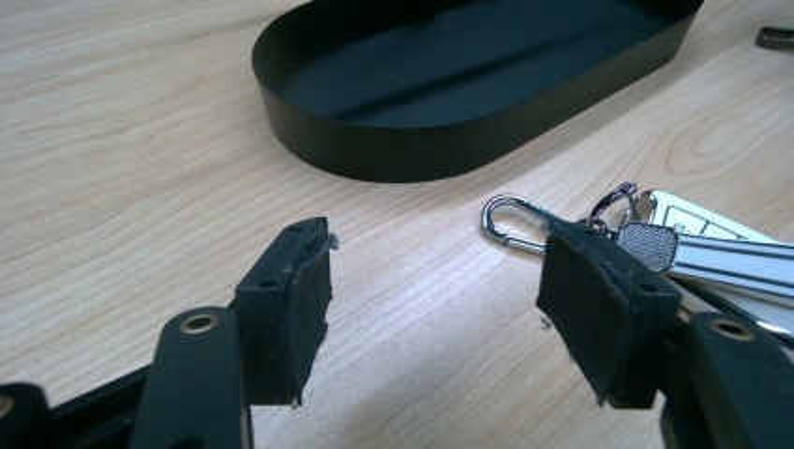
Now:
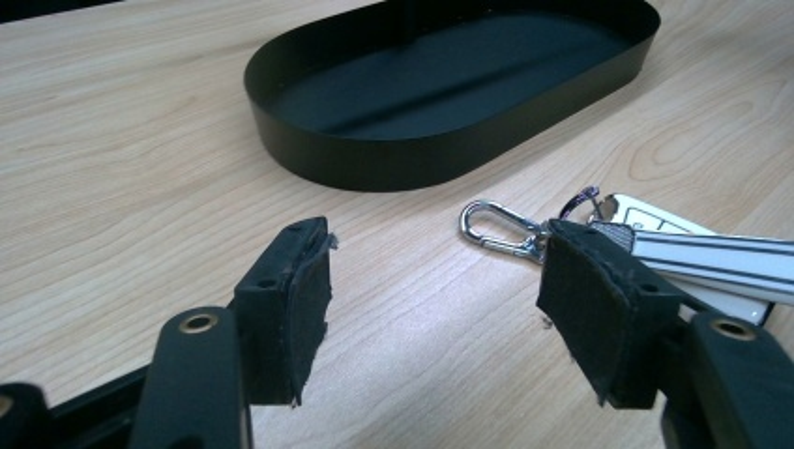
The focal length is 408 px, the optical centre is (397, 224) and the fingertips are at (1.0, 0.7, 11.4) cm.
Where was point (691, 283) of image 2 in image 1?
[736, 293]
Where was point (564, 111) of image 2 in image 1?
[595, 96]
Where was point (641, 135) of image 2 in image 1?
[679, 123]
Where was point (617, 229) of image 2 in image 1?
[656, 231]
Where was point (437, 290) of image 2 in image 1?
[456, 293]
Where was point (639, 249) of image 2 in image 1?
[681, 255]
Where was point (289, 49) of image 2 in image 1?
[300, 25]
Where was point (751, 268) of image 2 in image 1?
out of view
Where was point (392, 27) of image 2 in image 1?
[409, 2]
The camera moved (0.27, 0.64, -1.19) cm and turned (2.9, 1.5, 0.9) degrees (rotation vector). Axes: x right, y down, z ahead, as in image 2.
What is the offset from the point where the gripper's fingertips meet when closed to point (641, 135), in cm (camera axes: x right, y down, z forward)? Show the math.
In image 1: (679, 123)
Lens distortion: small
Corrected for the turn = (679, 123) rotated by (-2.9, -1.5, -0.9) degrees = (659, 142)
Disparity in x = 659 - 641 = 18 px
Pixels from centre = 659 - 397 = 262 px
Depth = (focal length * move right - pixels from centre * move ahead) / disparity = (408 * 0.27 - 262 * (-1.19)) / 18 = (110.16 - (-311.78)) / 18 = 421.94 / 18 = 23.4 cm
Right of the camera = (x - centre x) * depth / focal length = (641 - 397) * 23.4 / 408 = 14.0 cm
Down from the camera = (y - centre y) * depth / focal length = (135 - 224) * 23.4 / 408 = -5.1 cm
Offset = (right, down, depth) - fingertips = (14.0, -5.1, 23.4) - (1.0, 0.7, 11.4) = (13.0, -5.8, 12.0) cm
Would closing now pinch that exact spot? no
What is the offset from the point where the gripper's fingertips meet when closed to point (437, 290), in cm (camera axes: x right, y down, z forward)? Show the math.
In image 1: (456, 293)
Lens distortion: small
Corrected for the turn = (456, 293) rotated by (-2.9, -1.5, -0.9) degrees = (447, 313)
Disparity in y = 313 - 290 = 23 px
Pixels from centre = 313 - 224 = 89 px
Depth = (focal length * move down - pixels from centre * move ahead) / disparity = (408 * 0.64 - 89 * (-1.19)) / 23 = (261.12 - (-105.91)) / 23 = 367.03 / 23 = 16.0 cm
Right of the camera = (x - centre x) * depth / focal length = (437 - 397) * 16.0 / 408 = 1.6 cm
Down from the camera = (y - centre y) * depth / focal length = (290 - 224) * 16.0 / 408 = 2.6 cm
Offset = (right, down, depth) - fingertips = (1.6, 2.6, 16.0) - (1.0, 0.7, 11.4) = (0.6, 1.9, 4.6) cm
Would closing now pinch that exact spot? no
